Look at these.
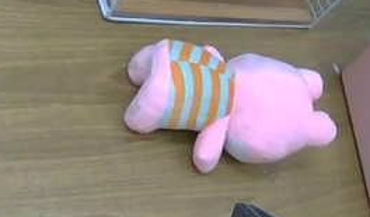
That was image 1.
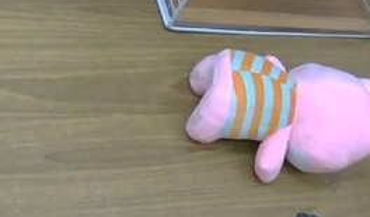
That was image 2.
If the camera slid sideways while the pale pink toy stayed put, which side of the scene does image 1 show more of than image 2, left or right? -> right
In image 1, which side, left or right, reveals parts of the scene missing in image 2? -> right
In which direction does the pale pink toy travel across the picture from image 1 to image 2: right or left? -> right
